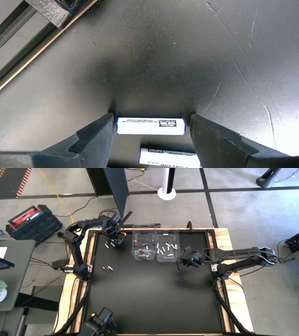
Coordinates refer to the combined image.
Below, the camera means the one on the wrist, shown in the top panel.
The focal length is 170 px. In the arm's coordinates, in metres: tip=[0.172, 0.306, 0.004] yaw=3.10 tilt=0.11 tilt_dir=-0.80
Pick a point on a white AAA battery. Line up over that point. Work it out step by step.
White AAA battery: pixel (150, 125)
Where the gripper would land: (152, 121)
Error right in the picture ≈ -0.001 m
Error up in the picture ≈ -0.003 m
Picture right, in the arm's axes = (cos(yaw), sin(yaw)) = (cos(3.10), sin(3.10)) = (-0.999, 0.042)
Picture up, in the arm's axes = (-sin(yaw), cos(yaw)) = (-0.042, -0.999)
Move = error right × picture right + error up × picture up = -0.001 × (-0.999, 0.042) + (-0.003) × (-0.042, -0.999) = (0.001, 0.003) m
New position = tip + move = (0.172, 0.306) + (0.001, 0.003) = (0.173, 0.309) m
Length of the move = √(0.001² + 0.003²) = 0.003 m
Lined up before the move (within 0.02 m)? 0.003 < 0.02, so yes
